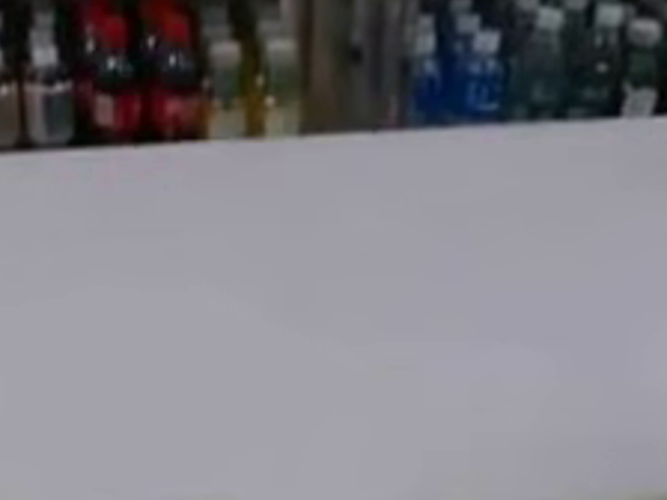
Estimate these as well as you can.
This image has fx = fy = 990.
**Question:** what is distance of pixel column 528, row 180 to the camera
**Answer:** Roughly 472 millimeters from the viewpoint.

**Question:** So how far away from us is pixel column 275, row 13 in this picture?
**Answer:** That's 1290 millimeters.

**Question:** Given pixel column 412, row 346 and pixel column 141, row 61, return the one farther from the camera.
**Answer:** The farther one is pixel column 141, row 61.

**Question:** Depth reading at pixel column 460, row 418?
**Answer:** Pixel column 460, row 418 sits about 328 millimeters away.

